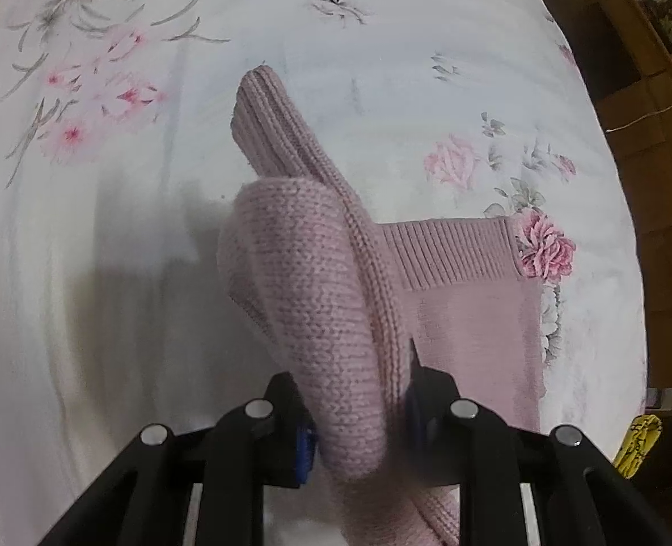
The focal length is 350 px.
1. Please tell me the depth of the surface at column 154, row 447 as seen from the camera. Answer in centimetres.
Measured from the camera, the surface at column 154, row 447 is 6.9 centimetres away.
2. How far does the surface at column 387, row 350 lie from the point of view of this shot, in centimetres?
Along the camera's viewing axis, the surface at column 387, row 350 is 9.8 centimetres out.
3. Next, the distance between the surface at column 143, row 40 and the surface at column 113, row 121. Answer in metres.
The real-world distance between the surface at column 143, row 40 and the surface at column 113, row 121 is approximately 0.102 metres.
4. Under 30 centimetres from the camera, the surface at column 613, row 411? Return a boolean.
False
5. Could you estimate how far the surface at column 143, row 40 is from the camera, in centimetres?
The surface at column 143, row 40 has a depth from the camera of 25.5 centimetres.
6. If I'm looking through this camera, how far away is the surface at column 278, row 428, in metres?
The estimated depth of the surface at column 278, row 428 from the camera is 0.083 metres.
